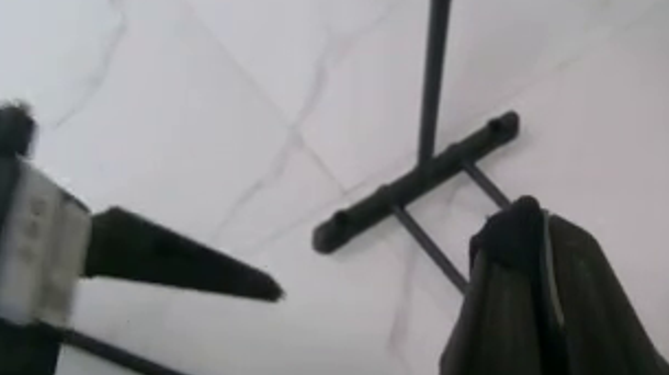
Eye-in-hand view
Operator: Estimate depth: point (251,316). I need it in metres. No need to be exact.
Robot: 1.04 m
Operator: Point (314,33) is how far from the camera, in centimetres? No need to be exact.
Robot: 132 cm
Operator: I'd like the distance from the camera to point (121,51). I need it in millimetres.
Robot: 1291 mm
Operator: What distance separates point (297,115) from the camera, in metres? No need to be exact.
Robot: 1.22 m
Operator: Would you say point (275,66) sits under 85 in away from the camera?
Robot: yes
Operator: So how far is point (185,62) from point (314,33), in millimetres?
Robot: 224 mm
